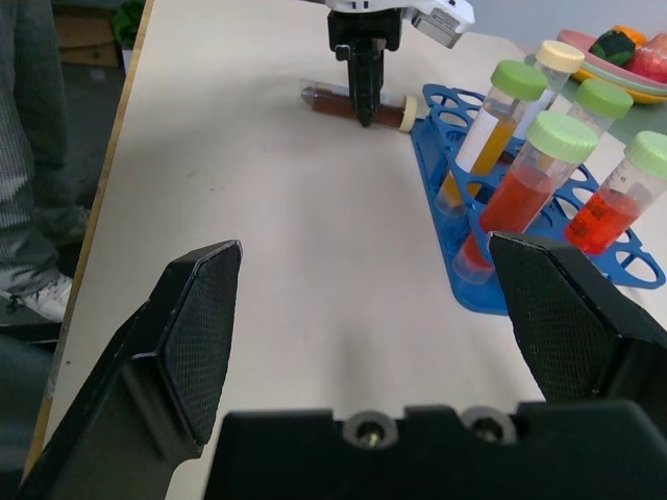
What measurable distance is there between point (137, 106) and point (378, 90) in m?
0.20

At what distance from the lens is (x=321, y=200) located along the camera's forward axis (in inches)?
12.27

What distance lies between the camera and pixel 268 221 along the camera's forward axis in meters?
0.28

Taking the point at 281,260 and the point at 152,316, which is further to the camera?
the point at 281,260

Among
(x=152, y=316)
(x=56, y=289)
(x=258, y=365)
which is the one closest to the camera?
(x=152, y=316)

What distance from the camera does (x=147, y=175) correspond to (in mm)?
292

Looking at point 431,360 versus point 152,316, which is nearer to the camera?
point 152,316

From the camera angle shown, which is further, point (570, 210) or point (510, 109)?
point (570, 210)

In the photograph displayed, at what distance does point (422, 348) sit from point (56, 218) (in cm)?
105.1

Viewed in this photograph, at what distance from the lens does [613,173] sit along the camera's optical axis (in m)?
0.24

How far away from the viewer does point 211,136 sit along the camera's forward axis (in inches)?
13.35

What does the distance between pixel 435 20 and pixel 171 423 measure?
0.31 m

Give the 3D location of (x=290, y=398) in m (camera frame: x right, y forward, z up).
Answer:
(-0.019, 0.202, -0.072)

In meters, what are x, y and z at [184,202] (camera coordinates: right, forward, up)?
(-0.098, 0.280, 0.032)

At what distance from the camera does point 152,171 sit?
0.972 feet

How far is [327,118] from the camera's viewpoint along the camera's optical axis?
39.8 cm

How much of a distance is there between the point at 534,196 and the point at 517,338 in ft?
0.50

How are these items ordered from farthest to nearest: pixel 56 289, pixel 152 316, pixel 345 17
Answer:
pixel 56 289, pixel 345 17, pixel 152 316

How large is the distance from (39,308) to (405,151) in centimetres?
94.6

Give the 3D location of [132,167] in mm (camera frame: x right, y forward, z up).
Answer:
(-140, 295, 59)

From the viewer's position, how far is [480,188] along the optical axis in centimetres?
29.2

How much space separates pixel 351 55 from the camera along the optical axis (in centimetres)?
32.9

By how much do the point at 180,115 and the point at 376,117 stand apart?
0.573 ft
